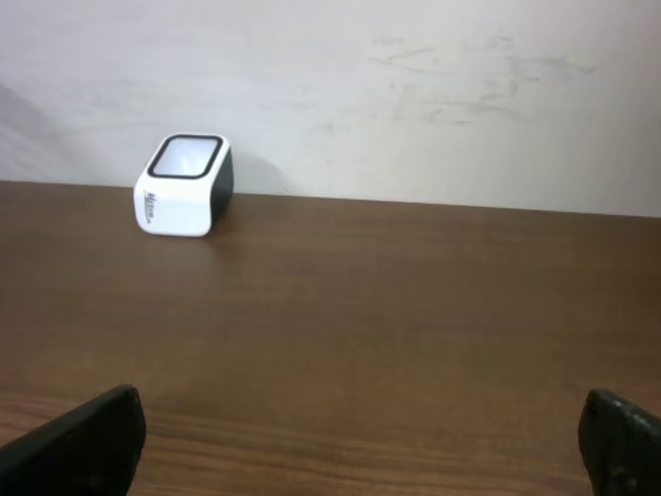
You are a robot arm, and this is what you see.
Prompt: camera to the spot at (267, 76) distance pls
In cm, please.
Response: 57.4 cm

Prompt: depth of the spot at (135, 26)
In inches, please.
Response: 22.4 in

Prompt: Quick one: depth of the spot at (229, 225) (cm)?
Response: 56.7 cm

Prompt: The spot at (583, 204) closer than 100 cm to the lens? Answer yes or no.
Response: Yes

